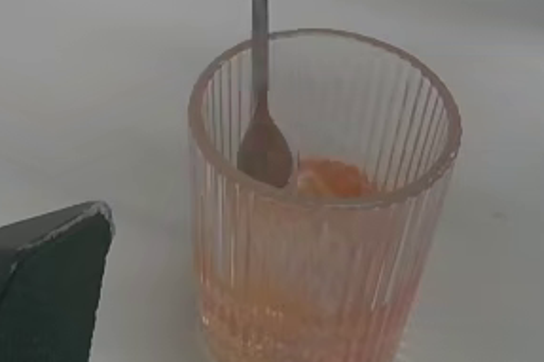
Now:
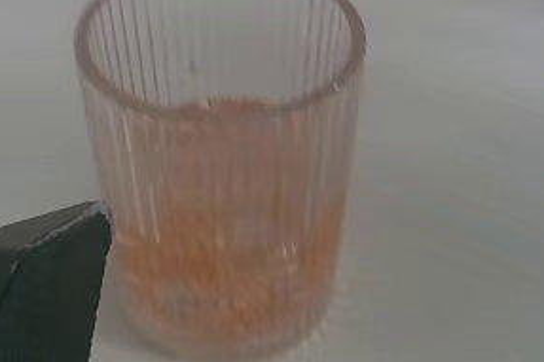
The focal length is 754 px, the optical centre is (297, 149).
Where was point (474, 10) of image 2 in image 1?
[516, 51]
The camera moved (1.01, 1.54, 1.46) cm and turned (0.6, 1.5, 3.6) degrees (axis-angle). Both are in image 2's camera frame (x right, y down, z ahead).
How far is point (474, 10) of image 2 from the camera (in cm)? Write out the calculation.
Match in image 1: (516, 51)
Lens distortion: small
Without the rotation = (516, 51) rotated by (-0.6, -1.5, -3.6) degrees = (488, 47)
Parallax in y = 47 - 10 = 37 px
Pixels from centre = 47 - 149 = -102 px
Depth = (focal length * move down - pixels from centre * move ahead) / parallax = (754 * 1.54 - (-102) * 1.46) / 37 = (1161.16 - (-148.92)) / 37 = 1310.08 / 37 = 35.4 cm
